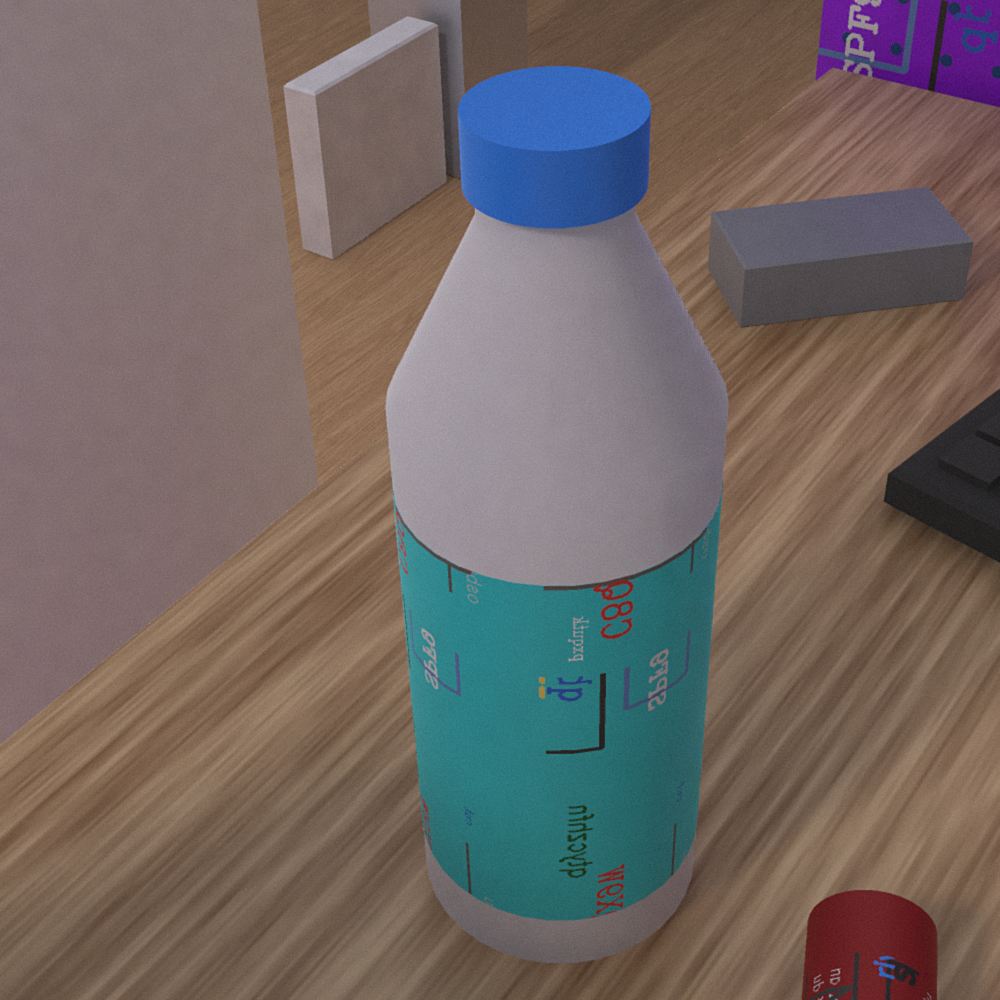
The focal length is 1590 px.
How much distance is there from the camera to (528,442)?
10.12 inches

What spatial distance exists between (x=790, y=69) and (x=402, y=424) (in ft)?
8.35

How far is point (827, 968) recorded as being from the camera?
309 millimetres

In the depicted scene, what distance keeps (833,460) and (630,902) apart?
18.3cm

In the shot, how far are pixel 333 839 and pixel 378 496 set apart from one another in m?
0.12

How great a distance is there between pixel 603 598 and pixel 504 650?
0.02 meters

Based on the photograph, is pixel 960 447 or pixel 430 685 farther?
pixel 960 447

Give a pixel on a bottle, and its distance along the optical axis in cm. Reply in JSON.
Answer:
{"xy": [557, 532], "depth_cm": 26.3}

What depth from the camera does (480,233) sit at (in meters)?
0.26

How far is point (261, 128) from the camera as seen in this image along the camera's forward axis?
3.007 ft

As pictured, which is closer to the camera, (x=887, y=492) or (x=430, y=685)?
(x=430, y=685)

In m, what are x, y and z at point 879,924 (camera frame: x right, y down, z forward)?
(0.074, 0.083, 0.313)

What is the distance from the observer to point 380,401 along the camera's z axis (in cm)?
195.5

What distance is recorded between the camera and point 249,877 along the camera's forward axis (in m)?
0.36

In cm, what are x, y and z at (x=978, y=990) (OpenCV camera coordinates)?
(9.9, 10.2, 33.0)

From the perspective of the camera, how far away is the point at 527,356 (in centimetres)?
25.4

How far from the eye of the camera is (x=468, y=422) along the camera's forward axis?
0.26 m
